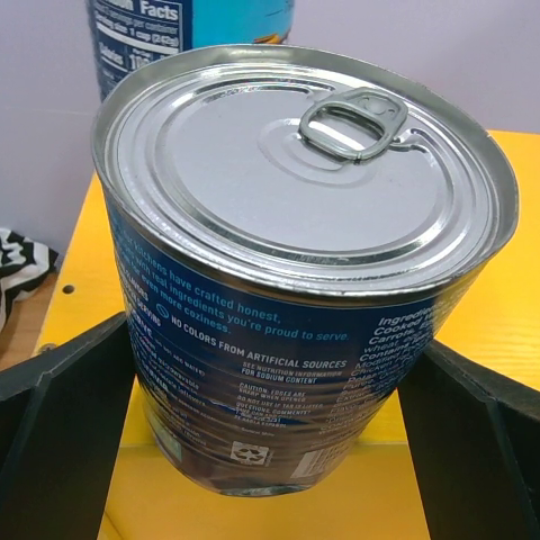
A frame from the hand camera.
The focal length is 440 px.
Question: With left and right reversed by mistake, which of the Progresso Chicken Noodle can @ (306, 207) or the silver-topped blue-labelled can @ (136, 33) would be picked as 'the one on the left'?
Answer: the Progresso Chicken Noodle can

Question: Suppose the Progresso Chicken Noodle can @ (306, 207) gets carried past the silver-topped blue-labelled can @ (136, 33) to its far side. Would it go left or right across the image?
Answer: left

